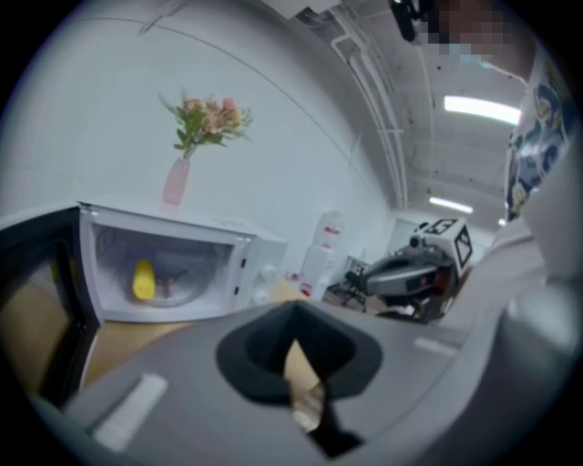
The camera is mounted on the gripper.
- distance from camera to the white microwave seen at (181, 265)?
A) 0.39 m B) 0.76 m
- A
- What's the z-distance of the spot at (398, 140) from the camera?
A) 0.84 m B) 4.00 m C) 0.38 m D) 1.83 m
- D
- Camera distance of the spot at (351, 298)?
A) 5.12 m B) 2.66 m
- B
